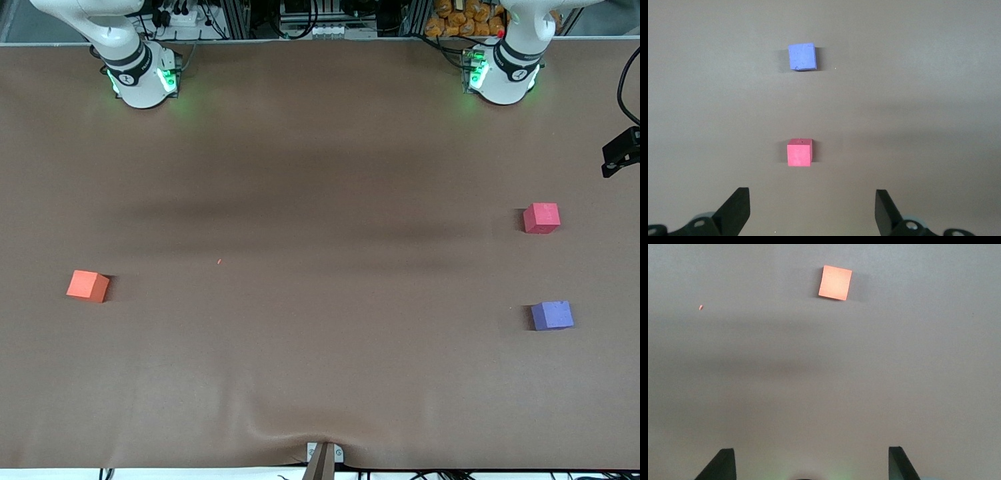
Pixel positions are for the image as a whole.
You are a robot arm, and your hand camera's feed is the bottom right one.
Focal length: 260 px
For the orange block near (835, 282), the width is six centimetres.
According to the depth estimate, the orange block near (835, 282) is fifty-six centimetres from the camera.
